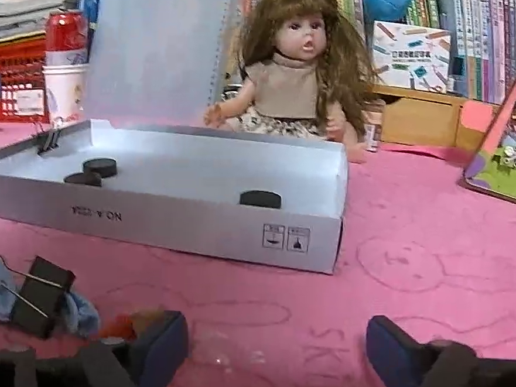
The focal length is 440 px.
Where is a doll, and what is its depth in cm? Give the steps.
Position in the image: (307, 62)
Edge pixels: (242, 50), (371, 83)
Apparent span = √((371 − 242)² + (83 − 50)²) = 133 px
Actual span ≈ 17.9 cm
Depth = focal length × actual span / apparent span = 440 × 17.9 / 133 = 59.2 cm
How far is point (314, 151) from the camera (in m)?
0.456
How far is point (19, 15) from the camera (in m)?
0.587
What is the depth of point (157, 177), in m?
0.393
